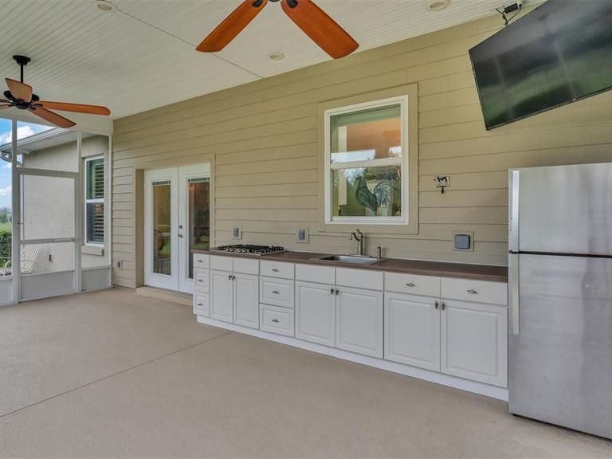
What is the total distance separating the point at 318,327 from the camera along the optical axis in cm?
346

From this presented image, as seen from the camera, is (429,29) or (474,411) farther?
(429,29)

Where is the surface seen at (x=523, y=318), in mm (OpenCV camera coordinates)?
(1377, 565, 2456)

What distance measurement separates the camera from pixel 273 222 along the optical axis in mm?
4479

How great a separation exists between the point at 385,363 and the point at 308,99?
9.29ft

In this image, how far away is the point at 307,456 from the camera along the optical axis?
6.63 feet

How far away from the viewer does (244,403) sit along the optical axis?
2536mm

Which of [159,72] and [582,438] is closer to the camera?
[582,438]

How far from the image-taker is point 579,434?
2.34 meters

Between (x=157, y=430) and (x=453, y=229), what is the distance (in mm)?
2763

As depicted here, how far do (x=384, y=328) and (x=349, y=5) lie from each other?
261 centimetres

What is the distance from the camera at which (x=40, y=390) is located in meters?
2.61

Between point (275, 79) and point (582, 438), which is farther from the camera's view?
point (275, 79)

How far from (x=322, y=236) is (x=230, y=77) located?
2248 mm

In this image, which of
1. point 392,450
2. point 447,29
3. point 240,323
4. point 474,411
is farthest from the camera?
point 240,323

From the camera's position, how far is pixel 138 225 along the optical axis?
6005mm

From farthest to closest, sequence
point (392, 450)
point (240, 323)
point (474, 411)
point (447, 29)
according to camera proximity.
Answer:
point (240, 323), point (447, 29), point (474, 411), point (392, 450)

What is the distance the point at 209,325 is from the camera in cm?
428

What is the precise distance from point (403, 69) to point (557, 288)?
2289 millimetres

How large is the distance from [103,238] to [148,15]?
14.8 ft

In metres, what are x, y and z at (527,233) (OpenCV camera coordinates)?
(1.40, 0.02, 2.45)

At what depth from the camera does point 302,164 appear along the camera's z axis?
4198 mm

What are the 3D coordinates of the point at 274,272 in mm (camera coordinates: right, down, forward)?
(-327, 438, 3719)
